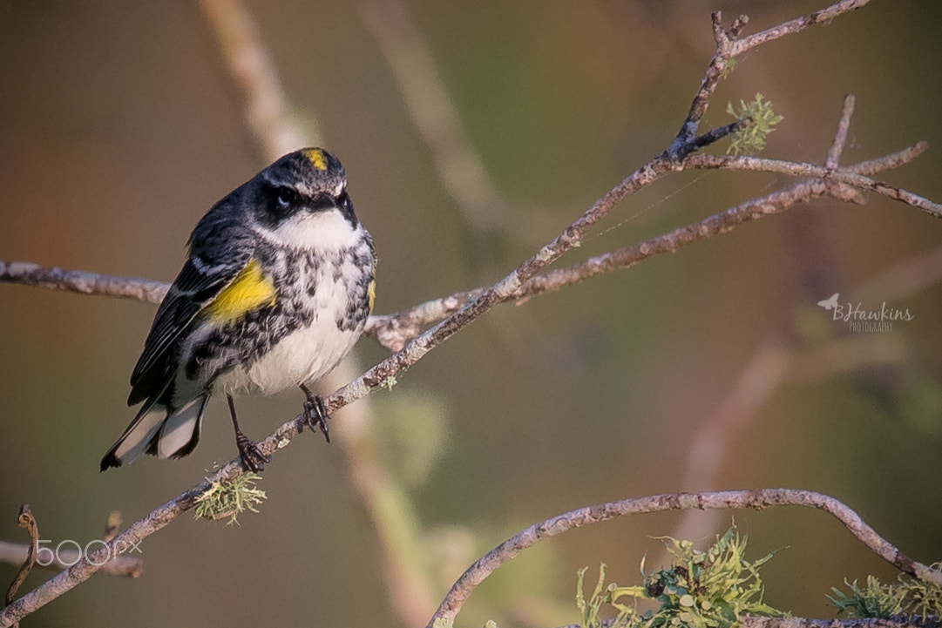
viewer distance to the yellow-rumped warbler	388 mm
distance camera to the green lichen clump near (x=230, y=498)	373 mm
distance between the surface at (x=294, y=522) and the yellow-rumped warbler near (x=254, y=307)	103 mm
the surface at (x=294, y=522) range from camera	459 mm
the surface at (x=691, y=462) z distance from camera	450 mm
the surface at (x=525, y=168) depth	466 mm
